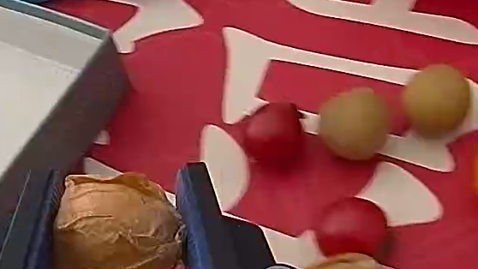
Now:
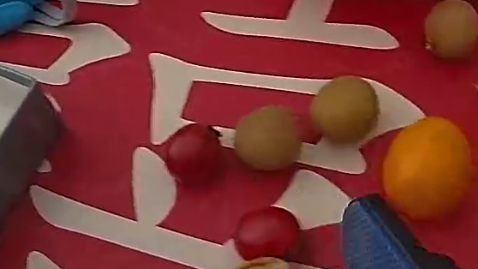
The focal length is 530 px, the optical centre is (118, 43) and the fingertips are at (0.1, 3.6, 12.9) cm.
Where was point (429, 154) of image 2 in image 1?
out of view
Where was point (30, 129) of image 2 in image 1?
[97, 91]
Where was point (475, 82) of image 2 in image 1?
out of view
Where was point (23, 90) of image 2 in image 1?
[95, 44]
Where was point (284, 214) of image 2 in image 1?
[371, 207]
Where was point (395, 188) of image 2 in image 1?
out of view
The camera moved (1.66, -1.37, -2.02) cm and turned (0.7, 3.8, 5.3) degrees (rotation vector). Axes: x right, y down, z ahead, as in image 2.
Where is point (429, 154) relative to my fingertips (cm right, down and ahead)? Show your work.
Same point in image 1: out of view, so can't triangulate
Depth ≈ 15.3 cm
Right of the camera ≈ 10.5 cm
Down from the camera ≈ 3.7 cm
From the fingertips = (right, down, depth) - fingertips = (10.5, 3.7, 15.3) - (0.1, 3.6, 12.9) = (10.4, 0.1, 2.4) cm
Between the fingers? no
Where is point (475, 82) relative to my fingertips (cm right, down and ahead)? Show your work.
Same point in image 1: out of view, so can't triangulate
Depth ≈ 19.2 cm
Right of the camera ≈ 15.5 cm
Down from the camera ≈ 1.7 cm
From the fingertips = (right, down, depth) - fingertips = (15.5, 1.7, 19.2) - (0.1, 3.6, 12.9) = (15.4, -1.9, 6.3) cm
Between the fingers? no
